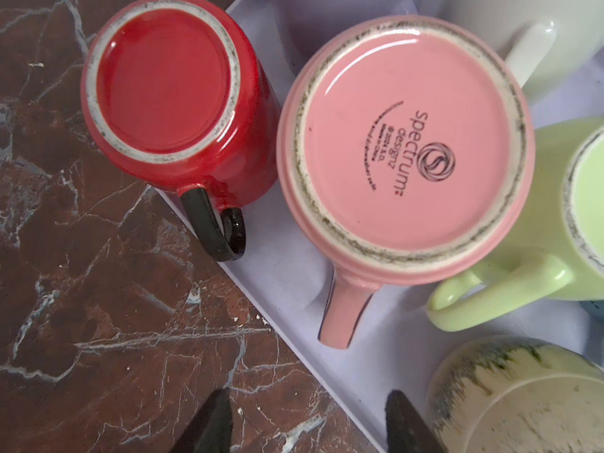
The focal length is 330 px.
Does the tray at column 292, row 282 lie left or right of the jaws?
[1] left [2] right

1

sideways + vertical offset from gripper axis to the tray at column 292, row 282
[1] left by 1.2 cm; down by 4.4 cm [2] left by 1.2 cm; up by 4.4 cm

1

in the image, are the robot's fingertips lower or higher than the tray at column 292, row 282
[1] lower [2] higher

1

